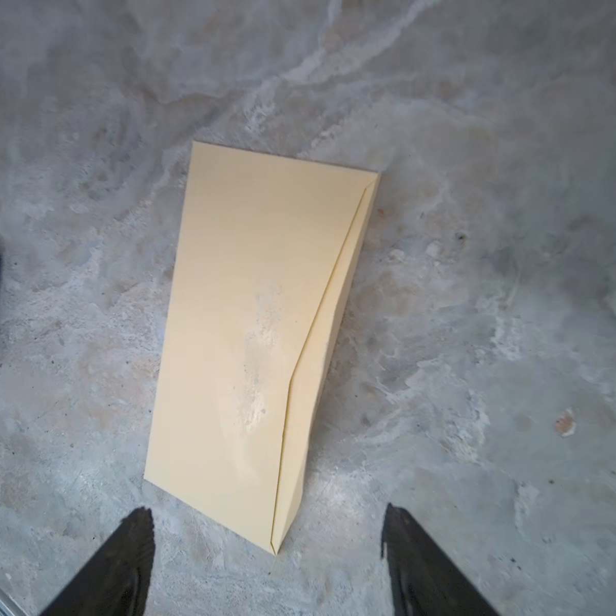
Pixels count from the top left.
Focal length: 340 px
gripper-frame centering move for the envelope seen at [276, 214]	0.7 centimeters right / 5.5 centimeters up
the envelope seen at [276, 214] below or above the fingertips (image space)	above
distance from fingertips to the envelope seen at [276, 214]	14.7 centimeters
